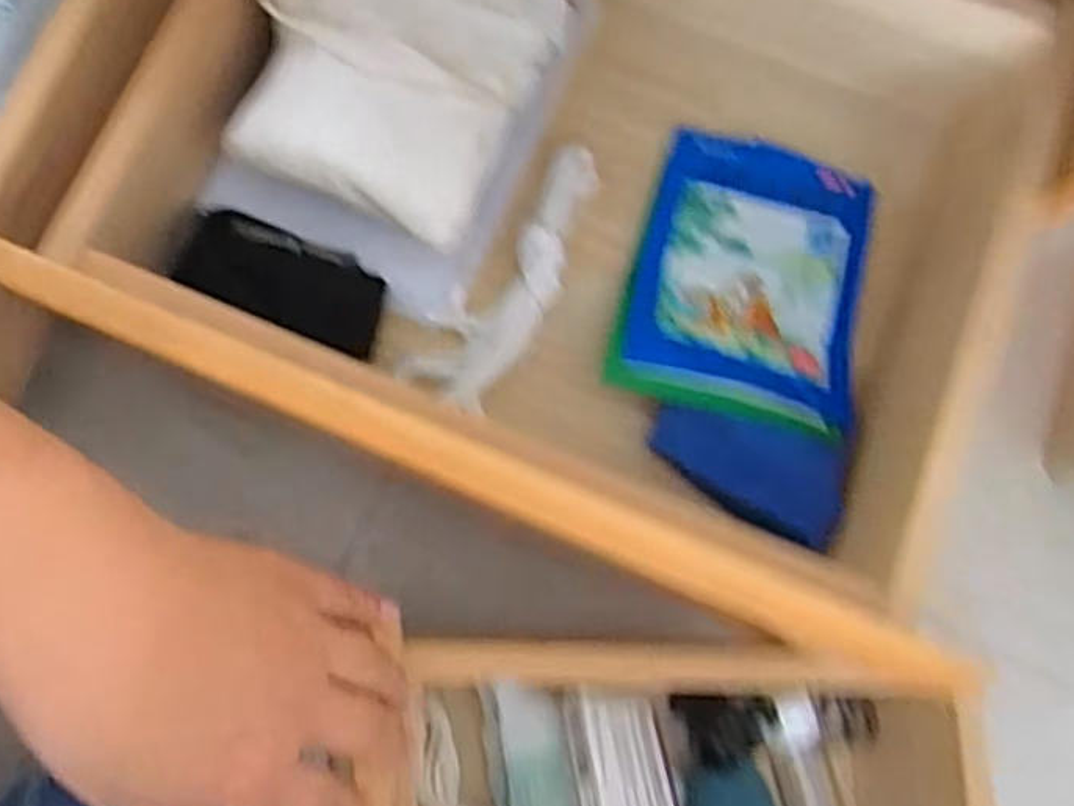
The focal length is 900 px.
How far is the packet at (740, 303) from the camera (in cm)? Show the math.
Edges: (774, 144), (716, 411)
Actual span ≈ 14.1 cm
Span in pixels = √((774 − 716)² + (411 − 144)²) = 273 px
Distance from the camera = focal length × actual span ÷ span in pixels = 900 × 14.1 ÷ 273 = 46.5 cm
